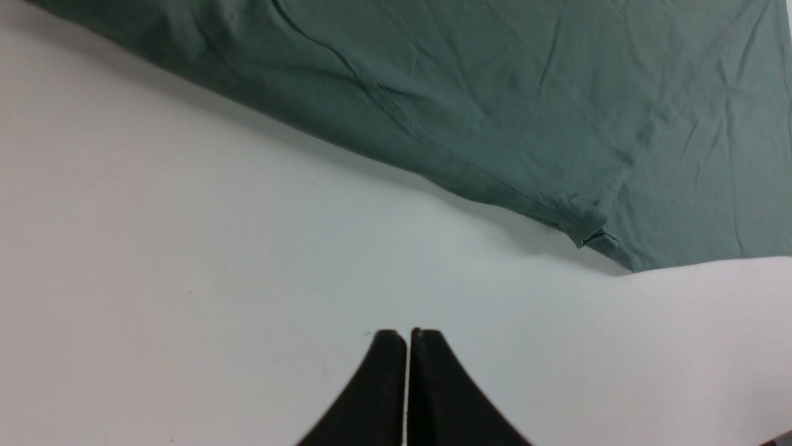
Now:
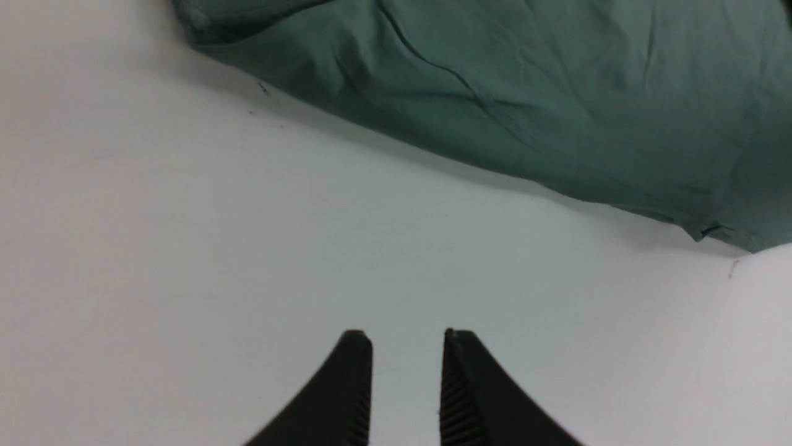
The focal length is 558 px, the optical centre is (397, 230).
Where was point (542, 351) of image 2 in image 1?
[464, 294]
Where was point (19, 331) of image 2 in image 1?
out of view
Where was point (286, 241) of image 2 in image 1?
[223, 146]
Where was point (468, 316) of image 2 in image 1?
[396, 249]
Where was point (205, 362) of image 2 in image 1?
[125, 249]
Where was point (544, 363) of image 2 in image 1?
[464, 305]
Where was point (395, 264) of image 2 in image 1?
[329, 187]
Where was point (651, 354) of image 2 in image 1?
[564, 313]
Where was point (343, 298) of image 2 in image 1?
[275, 210]
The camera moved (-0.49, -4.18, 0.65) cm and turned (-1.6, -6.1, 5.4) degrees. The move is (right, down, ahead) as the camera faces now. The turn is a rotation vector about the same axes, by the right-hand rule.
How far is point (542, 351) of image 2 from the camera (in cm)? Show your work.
In image 1: (464, 294)
Lens distortion: small
Without the rotation = (464, 294) rotated by (1.6, 6.1, -5.4) degrees = (530, 270)
Parallax in y = 270 − 351 = -81 px
Pixels from centre = 270 − 230 = 40 px
Depth = (focal length × move down − pixels from centre × move ahead) / parallax = (558 × (-4.18) − 40 × 0.65) / (-81) = (-2332.44 − 26) / (-81) = -2358.44 / (-81) = 29.1 cm
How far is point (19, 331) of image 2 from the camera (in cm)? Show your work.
In image 1: out of view, so can't triangulate
Estimated depth ≈ 19.3 cm
